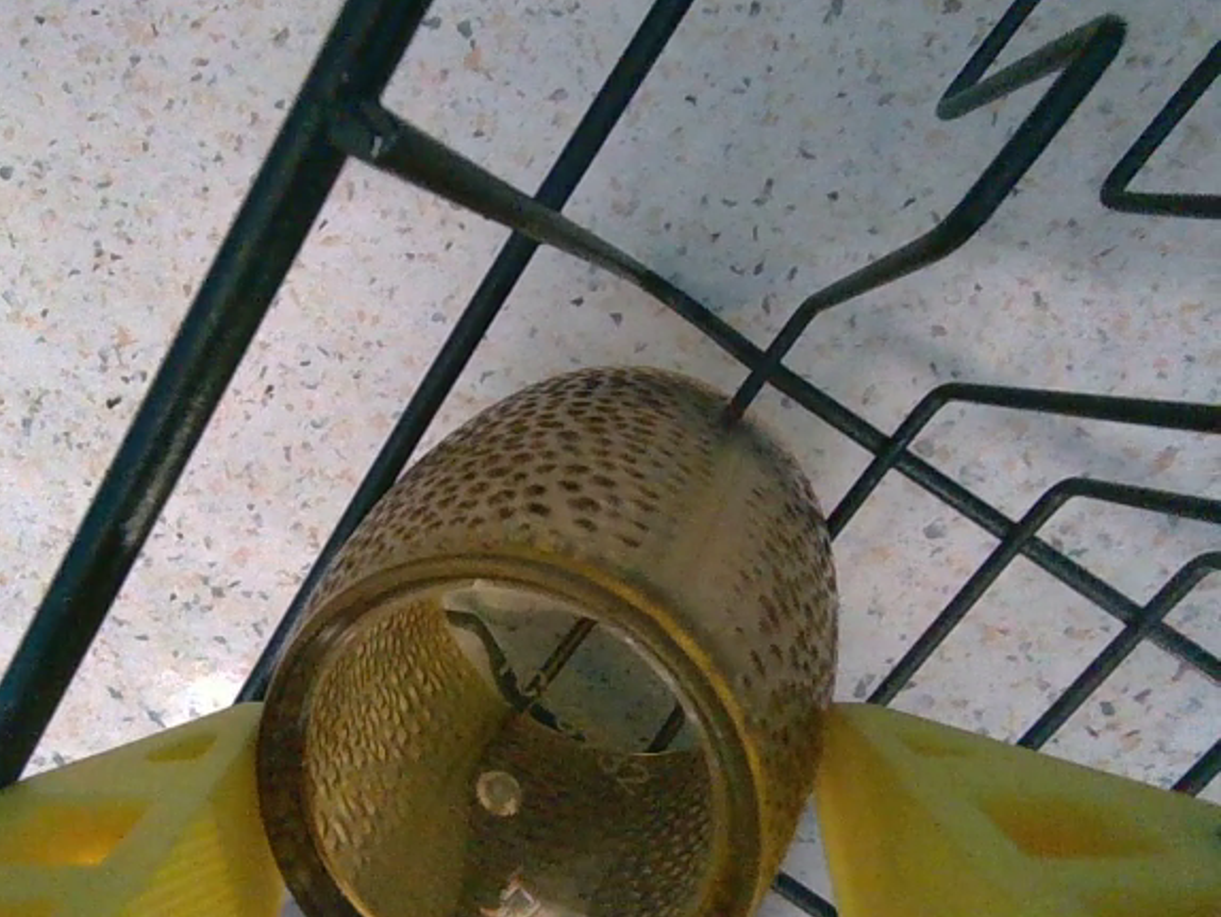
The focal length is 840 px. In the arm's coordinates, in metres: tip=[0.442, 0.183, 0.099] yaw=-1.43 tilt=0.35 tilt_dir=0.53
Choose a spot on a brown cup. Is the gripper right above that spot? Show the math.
Brown cup: at (583, 539)
Where the gripper would land: (608, 548)
Offset right in the picture ≈ 0.004 m
Offset up in the picture ≈ 0.027 m
Picture right, in the arm's axes = (cos(yaw), sin(yaw)) = (cos(-1.43), sin(-1.43)) = (0.140, -0.990)
Picture up, in the arm's axes = (-sin(yaw), cos(yaw)) = (0.990, 0.140)
Move = offset right × picture right + offset up × picture up = 0.004 × (0.140, -0.990) + 0.027 × (0.990, 0.140) = (0.027, 0.000) m
New position = tip + move = (0.442, 0.183) + (0.027, 0.000) = (0.469, 0.183) m
Length of the move = √(0.027² + 0.000²) = 0.027 m
Lined up (within 0.02 m)? 0.027 ≥ 0.02, so no
